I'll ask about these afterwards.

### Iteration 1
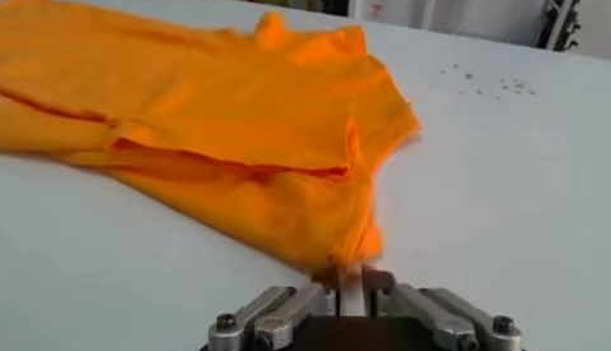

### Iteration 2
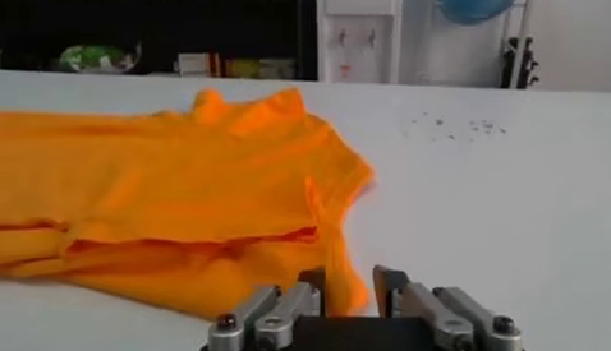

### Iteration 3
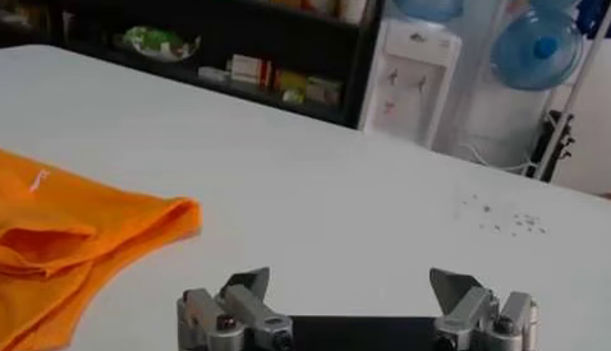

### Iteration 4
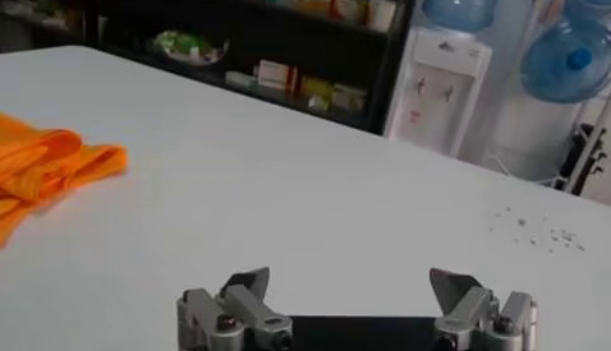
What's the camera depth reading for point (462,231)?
roughly 18.9 inches
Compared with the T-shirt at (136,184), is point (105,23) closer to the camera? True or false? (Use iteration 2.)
false
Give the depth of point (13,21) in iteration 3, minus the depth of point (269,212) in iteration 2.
75.8 inches
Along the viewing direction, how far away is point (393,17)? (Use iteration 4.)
roughly 62.9 inches
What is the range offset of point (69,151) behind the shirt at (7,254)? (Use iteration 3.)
roughly 7.5 inches
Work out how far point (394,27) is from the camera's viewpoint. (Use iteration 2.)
roughly 57.9 inches
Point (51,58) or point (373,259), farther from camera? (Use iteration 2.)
point (51,58)
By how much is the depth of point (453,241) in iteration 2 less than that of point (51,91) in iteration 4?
13.5 inches
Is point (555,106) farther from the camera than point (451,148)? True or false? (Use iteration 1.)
true
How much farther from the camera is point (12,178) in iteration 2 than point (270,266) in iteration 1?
5.4 inches
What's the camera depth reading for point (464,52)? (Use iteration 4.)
roughly 56.5 inches
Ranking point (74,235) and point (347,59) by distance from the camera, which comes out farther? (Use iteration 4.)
point (347,59)
